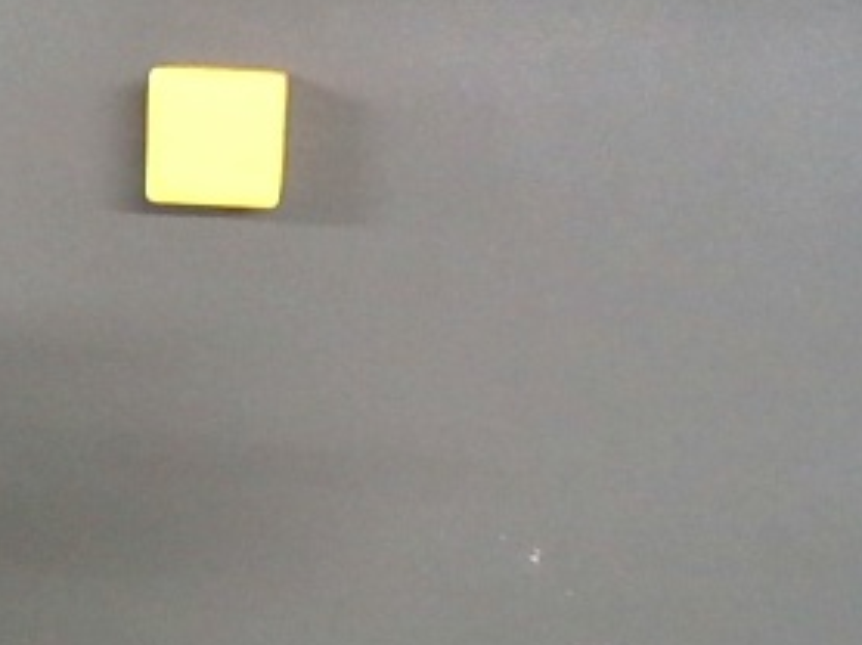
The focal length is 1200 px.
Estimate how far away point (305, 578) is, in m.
0.53
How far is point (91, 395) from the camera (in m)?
0.52
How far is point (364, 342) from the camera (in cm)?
51.1
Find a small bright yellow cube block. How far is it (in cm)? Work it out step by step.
Location: (215, 156)
Edge pixels: (146, 133), (283, 140)
Size in the image = √((283 − 146)² + (140 − 133)²) = 137 px
True size ≈ 5.1 cm
Depth = focal length × true size ÷ size in the image = 1200 × 5.1 ÷ 137 = 44.7 cm
